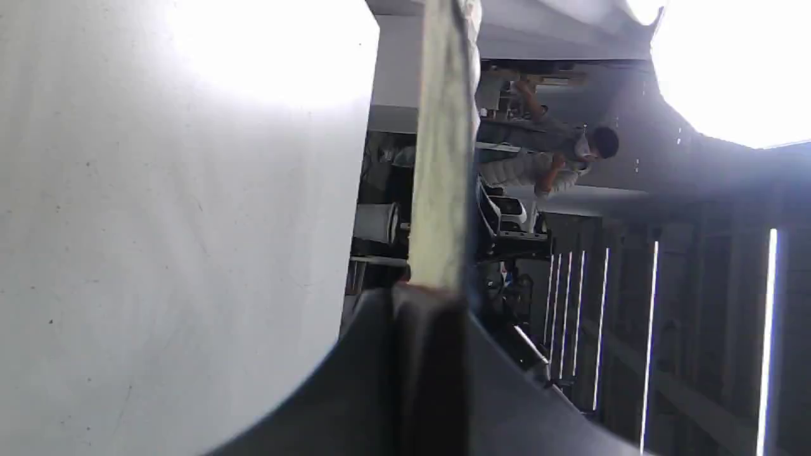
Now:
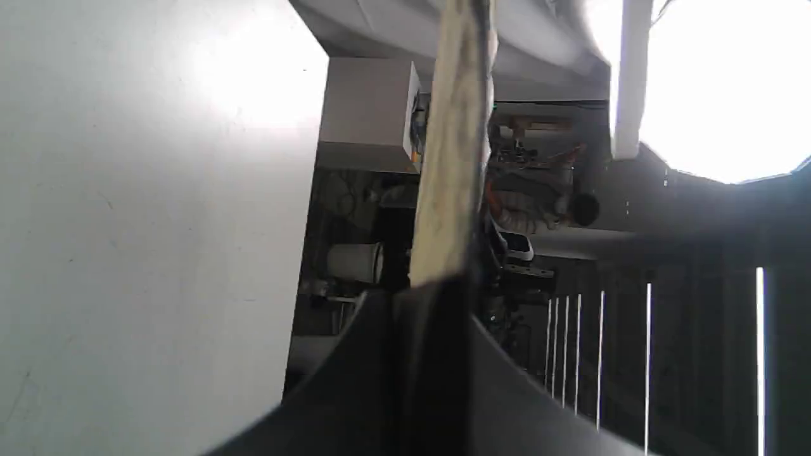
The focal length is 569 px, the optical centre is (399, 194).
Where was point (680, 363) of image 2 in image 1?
[683, 319]
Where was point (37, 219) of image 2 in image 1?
[142, 235]
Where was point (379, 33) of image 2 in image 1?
out of view
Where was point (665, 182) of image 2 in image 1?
[678, 140]
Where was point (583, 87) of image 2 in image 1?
[610, 47]
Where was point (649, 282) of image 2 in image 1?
[656, 240]
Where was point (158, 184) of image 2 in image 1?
[241, 182]
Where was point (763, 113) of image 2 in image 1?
[794, 77]
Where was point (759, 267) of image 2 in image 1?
[773, 228]
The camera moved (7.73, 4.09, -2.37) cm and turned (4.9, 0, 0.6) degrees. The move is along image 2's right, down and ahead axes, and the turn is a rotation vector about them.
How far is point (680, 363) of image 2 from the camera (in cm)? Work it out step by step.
Match in image 1: (683, 319)
Lens distortion: small
Without the rotation = (683, 319) rotated by (-4.9, 0, -0.6) degrees = (691, 368)
Shift in x = 691 − 680 = 11 px
Pixels from centre = 691 − 399 = 292 px
Depth = (focal length × move right − pixels from centre × move ahead) / shift = (569 × 7.73 − 292 × (-2.37)) / 11 = (4398.37 − (-692.04)) / 11 = 5090.41 / 11 = 462.8 cm
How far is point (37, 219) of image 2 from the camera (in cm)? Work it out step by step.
Match in image 1: (142, 235)
Lens distortion: small
Without the rotation = (142, 235) rotated by (-4.9, 0, -0.6) degrees = (140, 287)
Shift in x = 140 − 37 = 103 px
Pixels from centre = 140 − 399 = -259 px
Depth = (focal length × move right − pixels from centre × move ahead) / shift = (569 × 7.73 − (-259) × (-2.37)) / 103 = (4398.37 − 613.83) / 103 = 3784.54 / 103 = 36.7 cm
